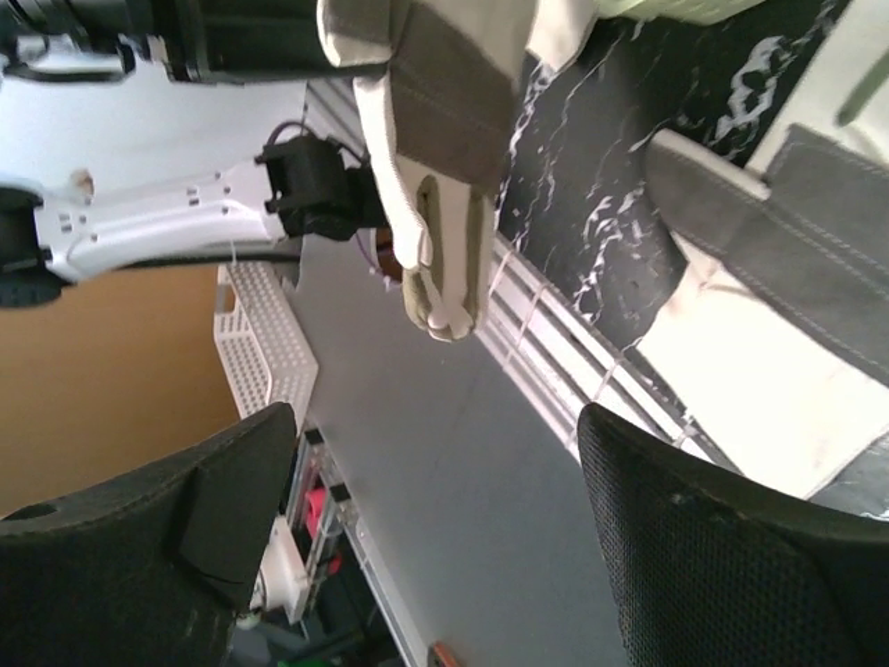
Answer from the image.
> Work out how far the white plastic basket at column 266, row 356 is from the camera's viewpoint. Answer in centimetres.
84.3 cm
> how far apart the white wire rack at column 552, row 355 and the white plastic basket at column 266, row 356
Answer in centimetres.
54.2 cm
